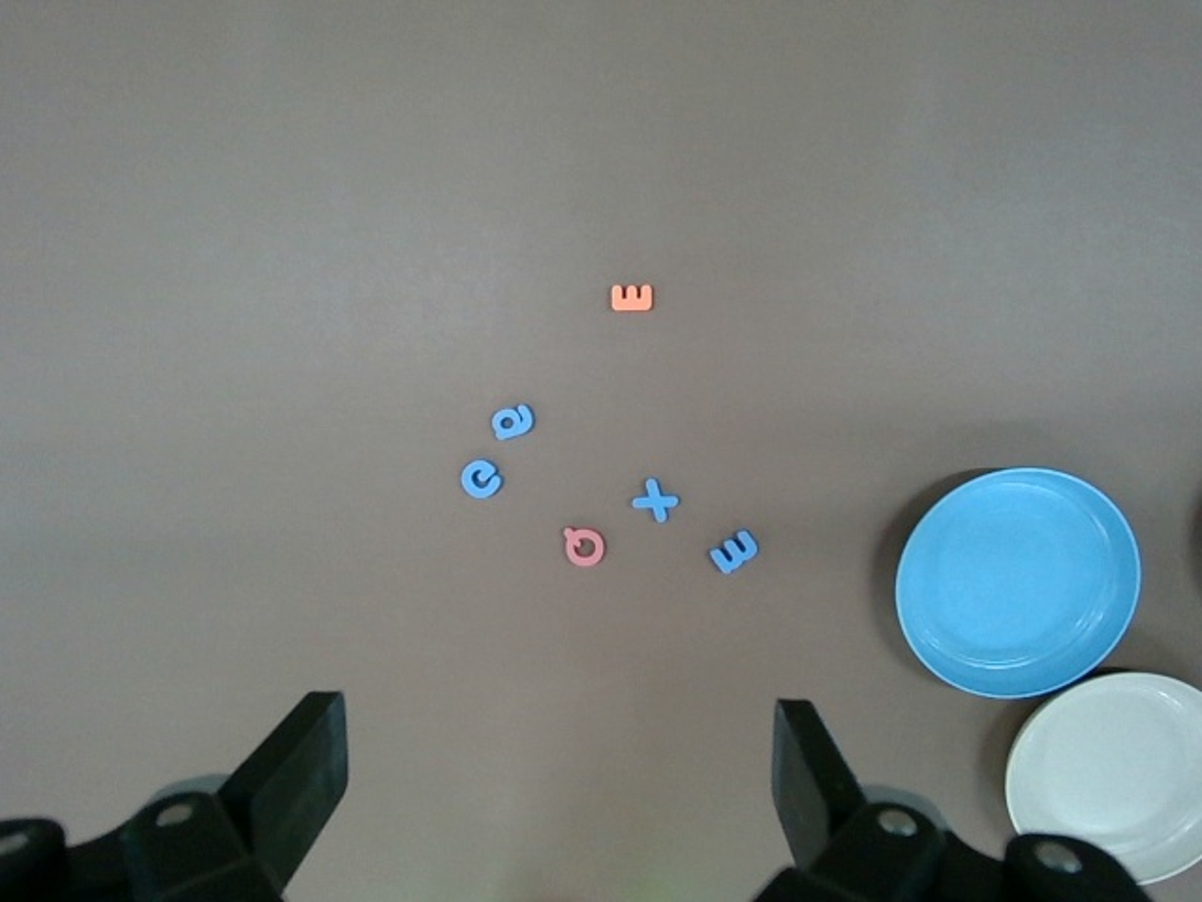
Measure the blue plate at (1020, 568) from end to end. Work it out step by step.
True size: about 19.4 cm
Opposite edges: (896, 583), (1139, 583)
Size in pixels = 1139 - 896 = 243 px
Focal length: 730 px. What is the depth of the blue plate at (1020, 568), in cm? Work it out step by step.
Depth = focal length * true size / size in pixels = 730 * 19.4 / 243 = 58.3 cm
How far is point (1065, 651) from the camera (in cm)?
61.3
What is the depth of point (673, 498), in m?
0.61
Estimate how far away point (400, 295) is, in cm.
60.1
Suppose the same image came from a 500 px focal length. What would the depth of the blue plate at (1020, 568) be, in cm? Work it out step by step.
Depth = focal length * true size / size in pixels = 500 * 19.4 / 243 = 39.9 cm
